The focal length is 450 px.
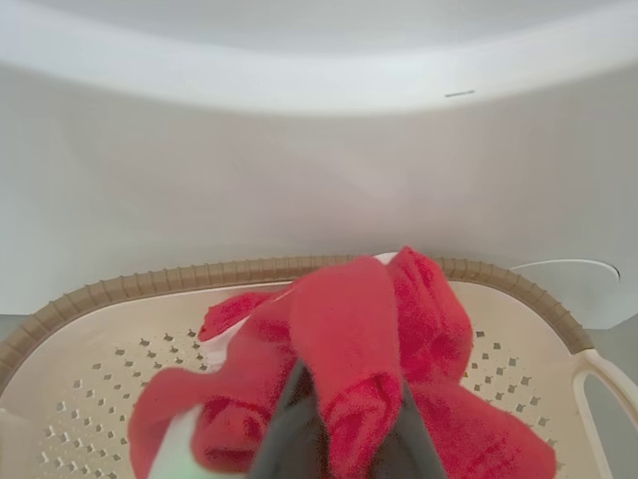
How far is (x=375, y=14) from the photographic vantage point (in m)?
0.176

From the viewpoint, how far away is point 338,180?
22.9 centimetres

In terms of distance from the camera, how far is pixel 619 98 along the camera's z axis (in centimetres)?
18.4

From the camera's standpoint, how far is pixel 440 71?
181 mm

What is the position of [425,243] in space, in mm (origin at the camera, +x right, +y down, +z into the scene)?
(65, 3, 277)

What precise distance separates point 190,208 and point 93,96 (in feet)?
0.245

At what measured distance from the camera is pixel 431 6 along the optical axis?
0.566ft

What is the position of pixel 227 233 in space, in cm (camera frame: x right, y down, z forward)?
(-5.3, -0.2, 26.6)

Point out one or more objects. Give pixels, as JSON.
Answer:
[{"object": "basket", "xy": [31, 339]}, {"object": "red garment", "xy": [354, 367]}]

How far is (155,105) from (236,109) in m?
0.032

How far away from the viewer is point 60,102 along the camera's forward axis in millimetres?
188

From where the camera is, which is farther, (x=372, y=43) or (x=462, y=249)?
(x=462, y=249)

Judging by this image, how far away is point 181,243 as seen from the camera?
274mm

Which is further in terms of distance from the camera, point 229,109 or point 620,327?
point 620,327

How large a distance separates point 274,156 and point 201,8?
2.51 inches

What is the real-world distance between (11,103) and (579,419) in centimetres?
28.9

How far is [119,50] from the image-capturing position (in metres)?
0.182

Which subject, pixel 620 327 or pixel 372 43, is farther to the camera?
pixel 620 327
